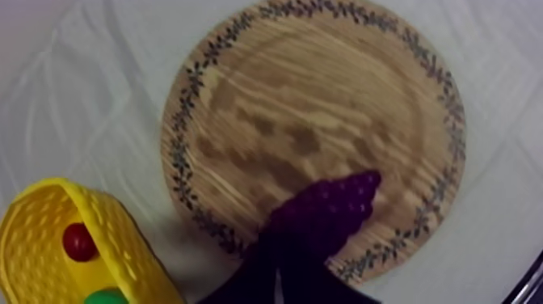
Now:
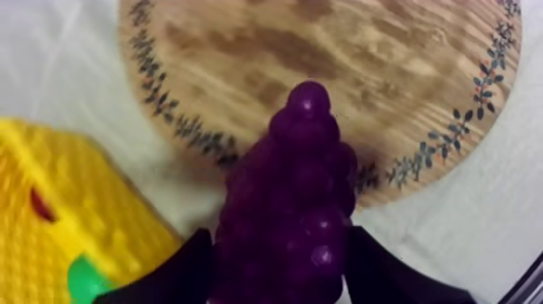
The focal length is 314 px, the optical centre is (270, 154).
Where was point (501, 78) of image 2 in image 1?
[438, 208]
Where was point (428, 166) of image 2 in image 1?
[370, 267]
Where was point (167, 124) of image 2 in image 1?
[189, 210]
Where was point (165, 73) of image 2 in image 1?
[192, 172]
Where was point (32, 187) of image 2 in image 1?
[67, 229]
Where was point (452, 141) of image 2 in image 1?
[391, 251]
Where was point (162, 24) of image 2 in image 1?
[196, 134]
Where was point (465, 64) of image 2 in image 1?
[410, 197]
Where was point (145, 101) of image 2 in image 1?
[175, 188]
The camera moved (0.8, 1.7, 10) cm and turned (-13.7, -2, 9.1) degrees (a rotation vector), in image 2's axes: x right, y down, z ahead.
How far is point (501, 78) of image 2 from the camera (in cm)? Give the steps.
Same point in image 1: (438, 208)
Lens distortion: too large to triangulate
Depth: about 19.4 cm
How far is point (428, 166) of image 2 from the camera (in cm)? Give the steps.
Same point in image 1: (370, 267)
Lens distortion: too large to triangulate
Depth: about 21.8 cm
